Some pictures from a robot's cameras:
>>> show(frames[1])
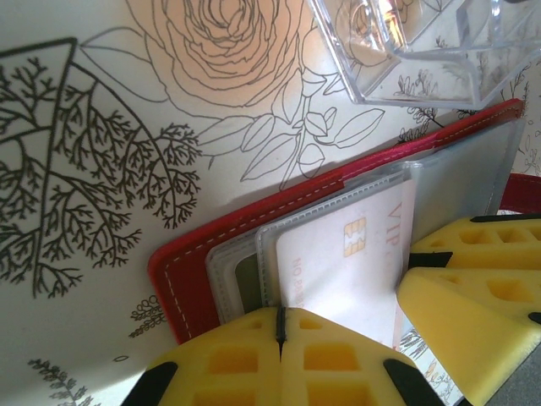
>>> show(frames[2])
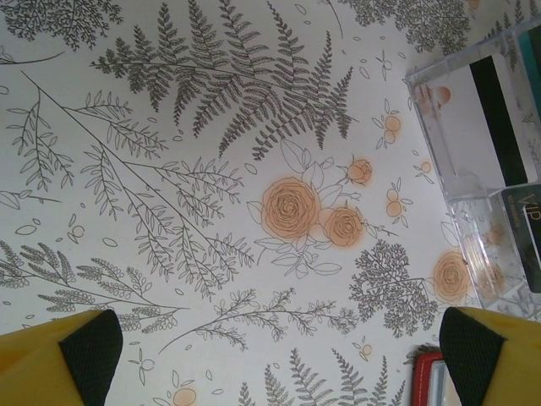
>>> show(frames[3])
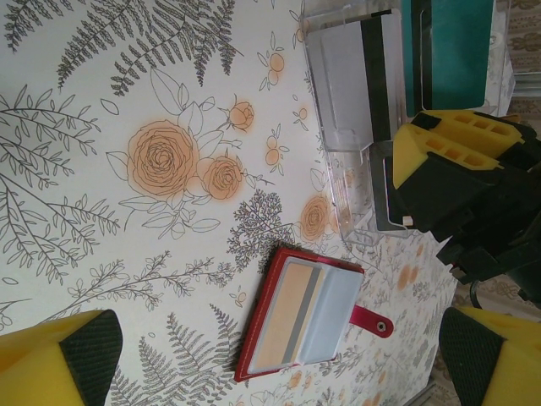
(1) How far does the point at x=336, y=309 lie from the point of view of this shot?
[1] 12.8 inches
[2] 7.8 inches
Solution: [1] 12.8 inches
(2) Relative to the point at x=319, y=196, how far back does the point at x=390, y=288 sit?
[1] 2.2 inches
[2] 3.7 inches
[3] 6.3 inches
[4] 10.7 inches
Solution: [3] 6.3 inches
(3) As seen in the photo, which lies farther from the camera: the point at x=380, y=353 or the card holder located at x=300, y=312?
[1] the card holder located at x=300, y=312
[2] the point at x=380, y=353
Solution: [2] the point at x=380, y=353
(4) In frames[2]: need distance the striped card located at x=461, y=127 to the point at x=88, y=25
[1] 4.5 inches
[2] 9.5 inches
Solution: [2] 9.5 inches
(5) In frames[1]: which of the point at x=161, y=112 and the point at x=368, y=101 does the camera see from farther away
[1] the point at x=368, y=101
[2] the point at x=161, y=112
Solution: [1] the point at x=368, y=101
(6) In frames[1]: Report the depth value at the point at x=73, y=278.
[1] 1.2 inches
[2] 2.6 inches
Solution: [2] 2.6 inches
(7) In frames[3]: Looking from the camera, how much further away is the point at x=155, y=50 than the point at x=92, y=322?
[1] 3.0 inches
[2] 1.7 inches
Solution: [1] 3.0 inches
